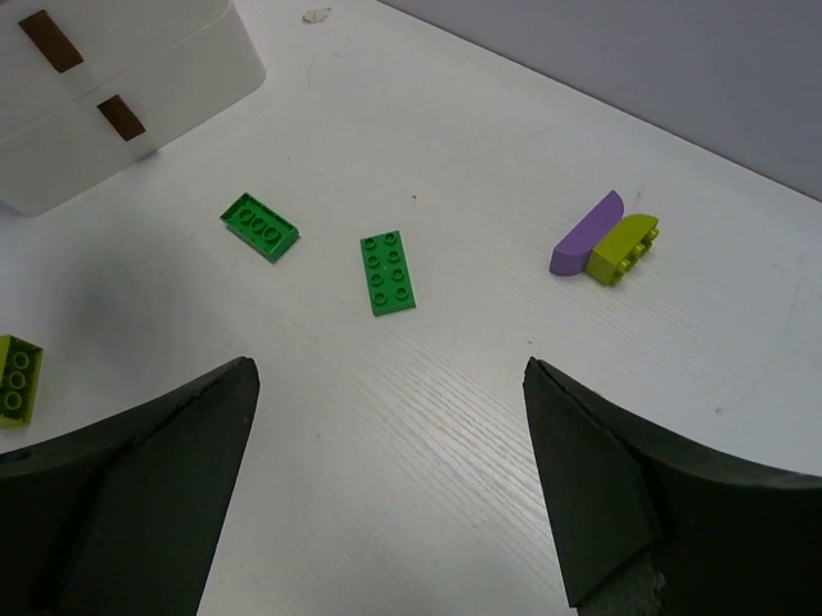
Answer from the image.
The yellow-green curved lego at column 629, row 240 closer than 0.1 metres to the fingertips? Yes or no?
no
The purple lego at column 572, row 253 closer than 0.5 metres to the fingertips? Yes or no?
yes
